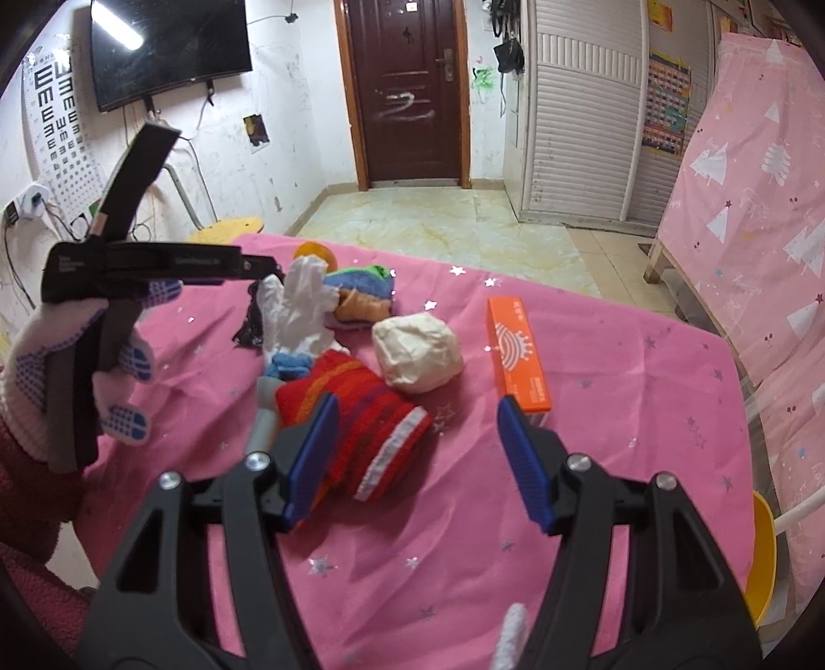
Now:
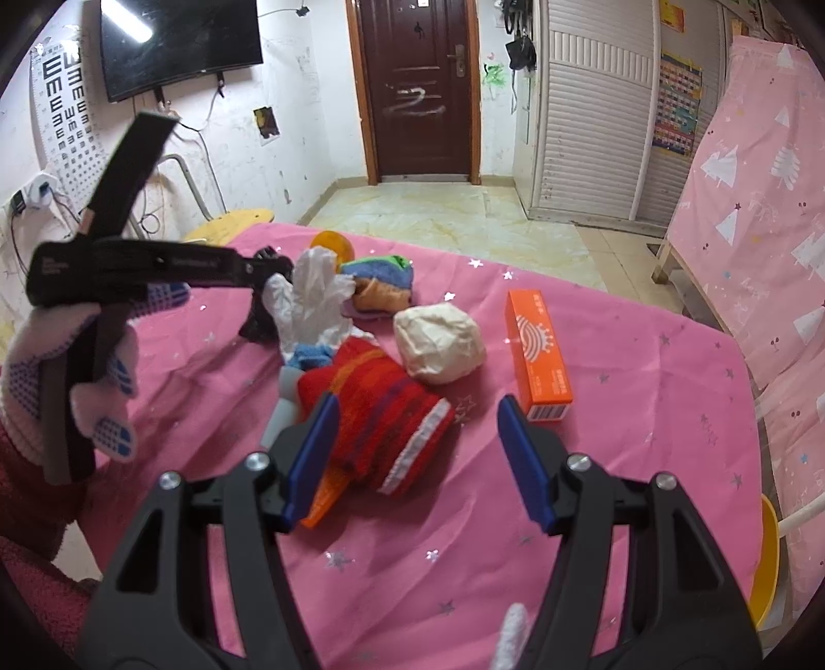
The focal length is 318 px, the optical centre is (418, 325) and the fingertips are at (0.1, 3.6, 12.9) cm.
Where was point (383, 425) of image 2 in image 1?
[356, 433]
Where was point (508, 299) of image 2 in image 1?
[488, 306]
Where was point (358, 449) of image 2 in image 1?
[333, 455]
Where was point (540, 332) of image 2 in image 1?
[519, 340]
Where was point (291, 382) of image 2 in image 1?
[269, 392]
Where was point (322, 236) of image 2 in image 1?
[305, 247]
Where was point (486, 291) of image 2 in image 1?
[467, 299]
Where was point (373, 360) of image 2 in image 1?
[348, 371]
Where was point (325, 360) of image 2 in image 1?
[304, 371]
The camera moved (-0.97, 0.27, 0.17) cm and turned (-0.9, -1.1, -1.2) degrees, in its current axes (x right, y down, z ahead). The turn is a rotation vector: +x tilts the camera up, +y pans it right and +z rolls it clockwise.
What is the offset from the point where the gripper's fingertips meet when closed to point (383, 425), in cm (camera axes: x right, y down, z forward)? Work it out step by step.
Match in image 1: (356, 433)
Lens distortion: too large to triangulate
Estimated depth ≈ 13.5 cm
Right of the camera ≈ -1.5 cm
Down from the camera ≈ 4.4 cm
Offset = (right, down, depth) − fingertips = (-1.5, 4.4, 13.5) − (0.1, 3.6, 12.9) = (-1.6, 0.8, 0.6) cm
Would the fingertips close on that exact spot? yes
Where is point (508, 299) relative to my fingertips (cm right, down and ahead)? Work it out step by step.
Match in image 1: (488, 306)
Lens distortion: too large to triangulate
Estimated depth ≈ 21.2 cm
Right of the camera ≈ 6.2 cm
Down from the camera ≈ -1.8 cm
Offset = (right, down, depth) − fingertips = (6.2, -1.8, 21.2) − (0.1, 3.6, 12.9) = (6.1, -5.4, 8.3) cm
Would the fingertips close on that exact spot? no
